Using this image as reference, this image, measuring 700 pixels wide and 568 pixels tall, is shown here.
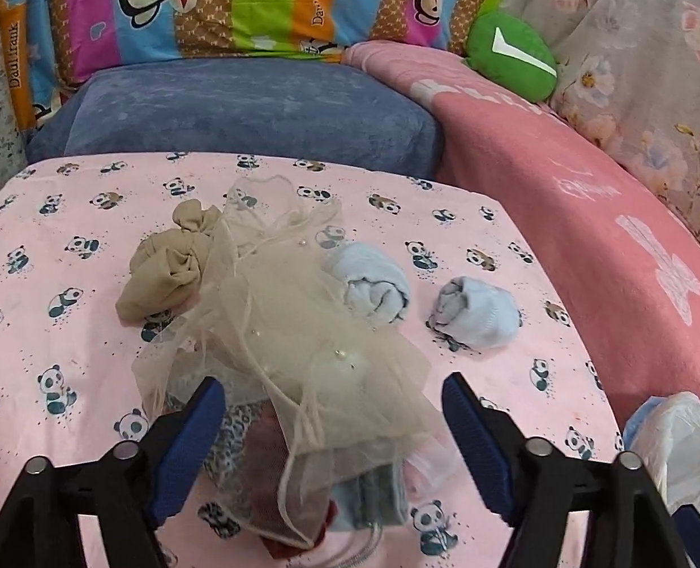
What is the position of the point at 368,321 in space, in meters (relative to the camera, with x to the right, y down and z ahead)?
(0.011, 0.022, 0.202)

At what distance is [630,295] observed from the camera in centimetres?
37.6

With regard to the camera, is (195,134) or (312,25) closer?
(195,134)

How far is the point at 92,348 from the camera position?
183mm

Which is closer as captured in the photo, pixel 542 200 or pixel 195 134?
pixel 195 134

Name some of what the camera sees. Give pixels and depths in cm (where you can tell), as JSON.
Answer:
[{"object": "dark red wad", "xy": [273, 459], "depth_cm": 13.1}, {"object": "green pillow", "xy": [510, 52], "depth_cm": 89.4}, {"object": "pink panda cloth", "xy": [19, 324]}, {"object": "knotted beige rag", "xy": [172, 267], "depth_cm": 18.6}, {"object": "blue cushion", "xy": [244, 104], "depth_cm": 50.3}]

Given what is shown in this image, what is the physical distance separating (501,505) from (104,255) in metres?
0.304

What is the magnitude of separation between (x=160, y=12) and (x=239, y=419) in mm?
830

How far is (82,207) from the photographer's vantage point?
26.6 centimetres

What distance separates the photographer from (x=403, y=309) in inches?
9.14

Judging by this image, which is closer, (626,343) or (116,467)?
(116,467)

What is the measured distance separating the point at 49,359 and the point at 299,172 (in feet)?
1.012

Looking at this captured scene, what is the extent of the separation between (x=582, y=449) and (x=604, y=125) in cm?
112.7

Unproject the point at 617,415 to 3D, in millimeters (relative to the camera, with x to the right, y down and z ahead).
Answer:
(407, 196, 383)

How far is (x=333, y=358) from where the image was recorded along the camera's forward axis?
15.9cm

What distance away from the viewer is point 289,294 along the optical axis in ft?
0.583

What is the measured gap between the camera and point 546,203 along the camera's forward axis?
484 millimetres

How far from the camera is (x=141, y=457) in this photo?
63mm
